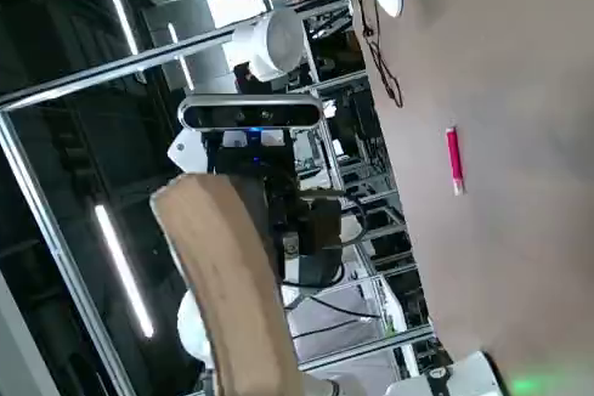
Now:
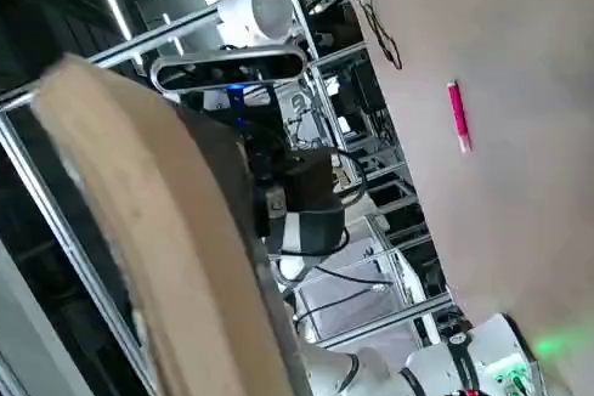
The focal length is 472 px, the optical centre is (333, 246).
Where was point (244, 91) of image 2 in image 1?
[262, 133]
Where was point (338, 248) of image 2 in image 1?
[333, 282]
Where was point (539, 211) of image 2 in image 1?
[525, 259]
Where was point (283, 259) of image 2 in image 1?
[282, 290]
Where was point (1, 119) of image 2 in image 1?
[2, 118]
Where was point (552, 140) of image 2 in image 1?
[541, 196]
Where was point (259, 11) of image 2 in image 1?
[272, 46]
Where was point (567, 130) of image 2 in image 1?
[557, 189]
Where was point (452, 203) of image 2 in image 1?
[441, 239]
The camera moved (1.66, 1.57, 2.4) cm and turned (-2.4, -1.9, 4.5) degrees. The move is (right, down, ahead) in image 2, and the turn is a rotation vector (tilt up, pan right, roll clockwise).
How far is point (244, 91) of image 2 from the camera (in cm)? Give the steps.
Same point in image 1: (262, 133)
Lens distortion: small
Corrected for the turn = (262, 133) rotated by (2.4, 1.9, -4.5) degrees = (268, 118)
Shift in y = 118 - 91 = 27 px
Pixels from centre = 118 - 246 = -128 px
Depth = (focal length * move down - pixels from centre * move ahead) / shift = (472 * 1.57 - (-128) * 2.4) / 27 = (741.04 - (-307.2)) / 27 = 1048.24 / 27 = 38.8 cm
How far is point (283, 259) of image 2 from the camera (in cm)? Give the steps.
Same point in image 1: (282, 290)
Lens distortion: small
Corrected for the turn = (282, 290) rotated by (2.4, 1.9, -4.5) degrees = (301, 273)
Shift in x = 301 - 283 = 18 px
Pixels from centre = 301 - 333 = -32 px
Depth = (focal length * move right - pixels from centre * move ahead) / shift = (472 * 1.66 - (-32) * 2.4) / 18 = (783.52 - (-76.8)) / 18 = 860.32 / 18 = 47.8 cm
